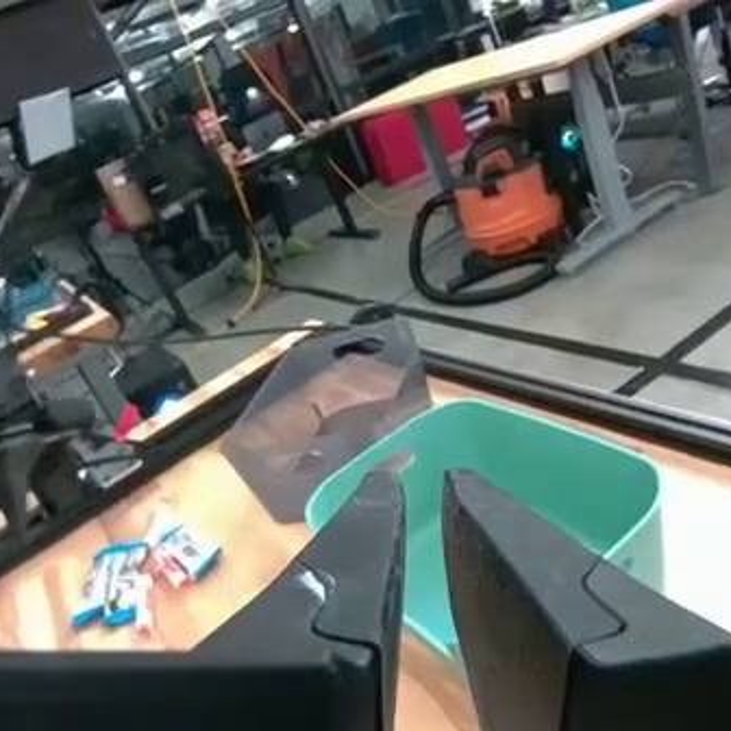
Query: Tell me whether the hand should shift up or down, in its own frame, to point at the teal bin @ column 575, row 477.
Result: down
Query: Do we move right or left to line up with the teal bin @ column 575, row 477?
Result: right
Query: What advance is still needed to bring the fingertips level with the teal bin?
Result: 0.285 m
